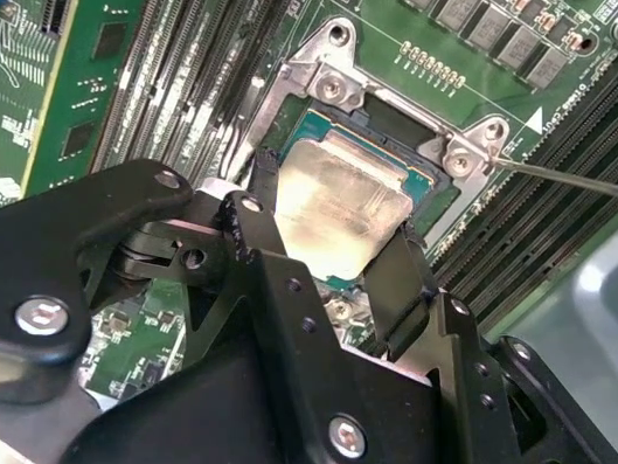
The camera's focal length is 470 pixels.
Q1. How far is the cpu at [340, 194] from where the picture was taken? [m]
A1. Roughly 0.141m

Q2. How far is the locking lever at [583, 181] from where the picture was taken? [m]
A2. Roughly 0.113m

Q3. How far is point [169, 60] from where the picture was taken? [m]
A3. Roughly 0.131m

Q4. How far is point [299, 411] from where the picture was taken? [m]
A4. Roughly 0.062m

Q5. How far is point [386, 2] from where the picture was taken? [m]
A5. Roughly 0.125m

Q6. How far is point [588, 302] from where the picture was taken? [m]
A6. Roughly 0.165m

